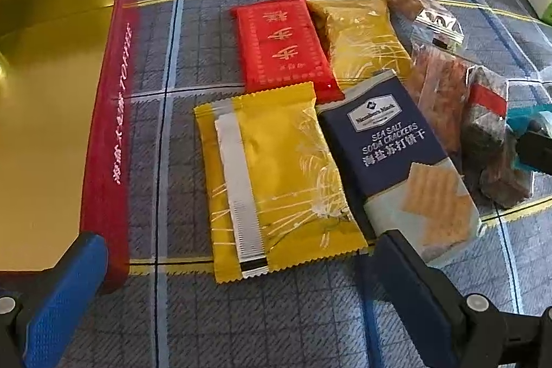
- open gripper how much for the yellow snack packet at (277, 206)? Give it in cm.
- Roughly 7cm.
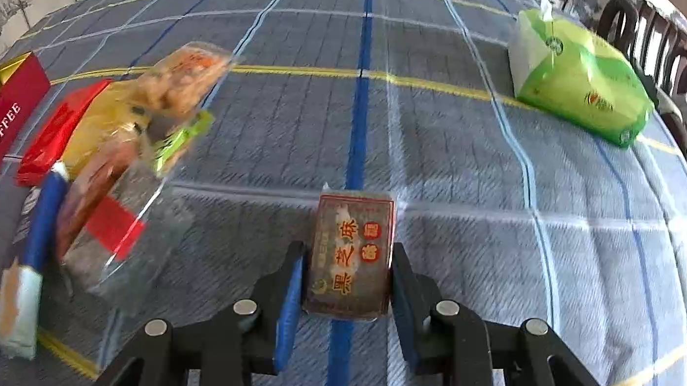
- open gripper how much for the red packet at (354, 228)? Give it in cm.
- Roughly 3cm.
